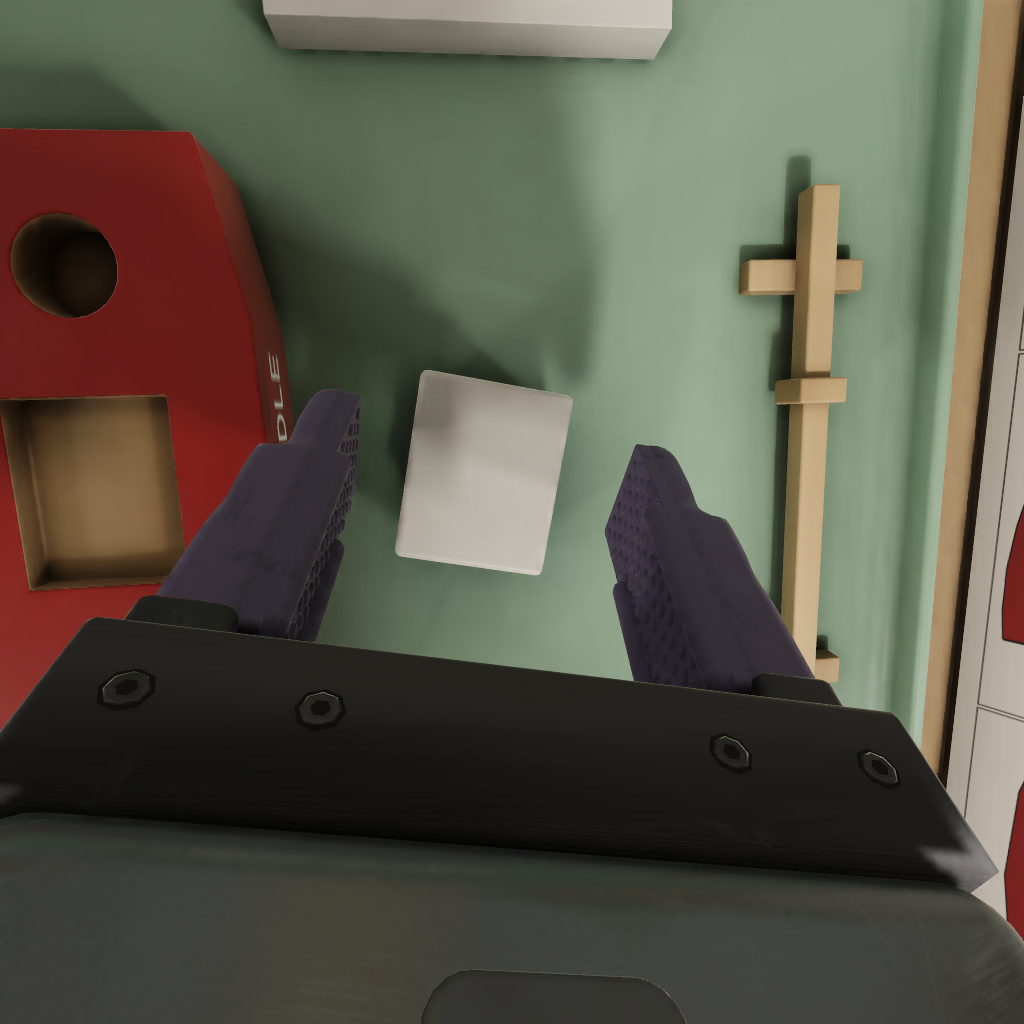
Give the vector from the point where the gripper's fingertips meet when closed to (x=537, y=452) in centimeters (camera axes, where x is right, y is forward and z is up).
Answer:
(1.2, 2.0, 0.6)

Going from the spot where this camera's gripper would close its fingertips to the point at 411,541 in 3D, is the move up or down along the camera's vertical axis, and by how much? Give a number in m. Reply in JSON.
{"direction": "down", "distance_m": 0.020}

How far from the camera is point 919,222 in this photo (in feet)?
0.674

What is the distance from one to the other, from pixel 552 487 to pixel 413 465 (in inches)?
1.59

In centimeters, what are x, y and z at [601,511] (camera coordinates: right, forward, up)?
(3.2, 21.2, 0.0)

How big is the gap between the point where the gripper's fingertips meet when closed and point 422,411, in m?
0.030

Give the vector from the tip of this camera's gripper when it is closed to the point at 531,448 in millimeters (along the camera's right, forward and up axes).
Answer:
(11, 20, 7)

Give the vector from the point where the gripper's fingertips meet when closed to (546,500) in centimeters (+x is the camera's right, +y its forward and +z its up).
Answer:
(1.5, 2.3, -0.8)

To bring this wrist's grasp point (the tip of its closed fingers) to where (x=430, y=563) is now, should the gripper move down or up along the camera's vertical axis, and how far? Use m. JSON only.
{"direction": "down", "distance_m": 0.029}

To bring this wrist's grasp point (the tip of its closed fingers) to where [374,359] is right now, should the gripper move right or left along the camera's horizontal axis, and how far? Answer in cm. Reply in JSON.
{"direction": "left", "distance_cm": 4.0}

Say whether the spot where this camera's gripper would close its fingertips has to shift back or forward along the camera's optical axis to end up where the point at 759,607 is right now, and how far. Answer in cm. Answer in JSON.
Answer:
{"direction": "back", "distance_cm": 5.0}

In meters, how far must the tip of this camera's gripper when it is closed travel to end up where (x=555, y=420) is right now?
0.030

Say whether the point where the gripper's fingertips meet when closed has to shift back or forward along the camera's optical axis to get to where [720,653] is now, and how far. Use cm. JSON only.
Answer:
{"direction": "back", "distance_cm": 6.0}

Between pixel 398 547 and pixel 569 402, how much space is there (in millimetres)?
64

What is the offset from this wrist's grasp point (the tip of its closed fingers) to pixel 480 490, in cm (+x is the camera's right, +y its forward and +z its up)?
(-0.4, 2.0, -0.5)

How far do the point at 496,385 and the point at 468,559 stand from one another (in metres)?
0.051

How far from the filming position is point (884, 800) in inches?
2.52

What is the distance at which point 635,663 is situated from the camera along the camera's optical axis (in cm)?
12.1

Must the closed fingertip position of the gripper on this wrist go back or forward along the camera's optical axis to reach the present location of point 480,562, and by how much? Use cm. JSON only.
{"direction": "forward", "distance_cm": 2.4}

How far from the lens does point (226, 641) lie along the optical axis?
63 millimetres
